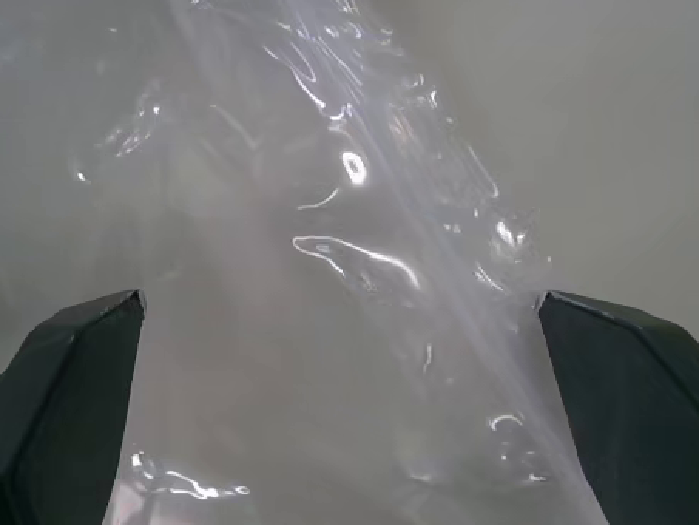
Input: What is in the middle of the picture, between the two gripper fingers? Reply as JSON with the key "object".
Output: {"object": "clear plastic bag or film"}
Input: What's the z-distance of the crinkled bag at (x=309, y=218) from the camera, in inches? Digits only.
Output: 4.5
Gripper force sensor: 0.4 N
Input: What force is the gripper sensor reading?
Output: The gripper force sensor reads 0.4 N.
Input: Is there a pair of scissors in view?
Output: No, there isn't.
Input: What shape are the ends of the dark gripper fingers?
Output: They taper to angular, narrow tips.
